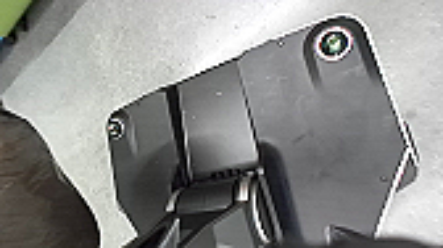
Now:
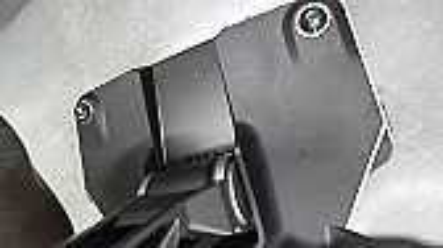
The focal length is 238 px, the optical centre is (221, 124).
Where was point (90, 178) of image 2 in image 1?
[122, 191]
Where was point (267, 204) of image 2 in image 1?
[290, 224]
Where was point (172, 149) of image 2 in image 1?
[197, 164]
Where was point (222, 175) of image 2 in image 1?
[246, 196]
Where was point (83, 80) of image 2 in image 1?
[113, 99]
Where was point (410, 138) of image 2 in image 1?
[440, 156]
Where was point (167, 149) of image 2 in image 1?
[192, 164]
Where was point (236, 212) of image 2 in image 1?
[259, 232]
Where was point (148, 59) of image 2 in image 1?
[173, 78]
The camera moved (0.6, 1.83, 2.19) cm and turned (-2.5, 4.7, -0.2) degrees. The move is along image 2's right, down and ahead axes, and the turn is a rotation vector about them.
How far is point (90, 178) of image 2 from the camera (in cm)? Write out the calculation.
In image 1: (122, 191)
Lens distortion: small
With the camera's turn undone = (122, 191) rotated by (2.5, -4.7, 0.2) degrees = (99, 182)
Shift in x = 99 − 90 = 9 px, too small to triangulate
Estimated depth ≈ 57.8 cm
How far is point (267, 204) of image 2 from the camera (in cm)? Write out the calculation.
In image 1: (290, 224)
Lens distortion: small
With the camera's turn undone = (290, 224) rotated by (2.5, -4.7, 0.2) degrees = (268, 210)
Shift in y = 210 − 204 = 6 px, too small to triangulate
Estimated depth ≈ 40.3 cm
